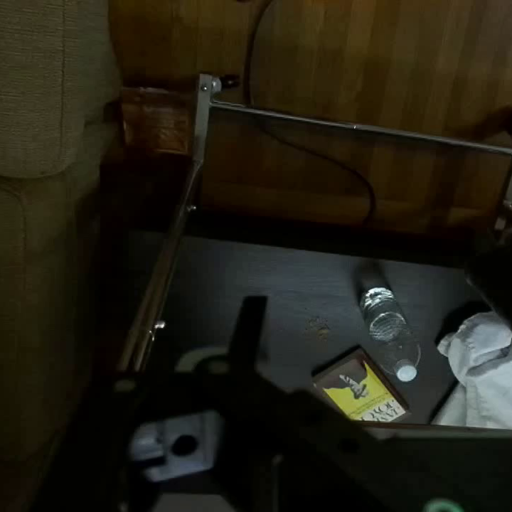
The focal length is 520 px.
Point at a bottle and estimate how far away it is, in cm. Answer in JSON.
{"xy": [388, 328], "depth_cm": 79.5}
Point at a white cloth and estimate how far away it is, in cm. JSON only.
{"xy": [505, 395], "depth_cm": 89.3}
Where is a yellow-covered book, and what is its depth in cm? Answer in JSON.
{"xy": [353, 386], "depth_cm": 92.8}
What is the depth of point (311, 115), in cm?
117.6
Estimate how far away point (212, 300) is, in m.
0.865
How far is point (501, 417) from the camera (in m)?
0.904
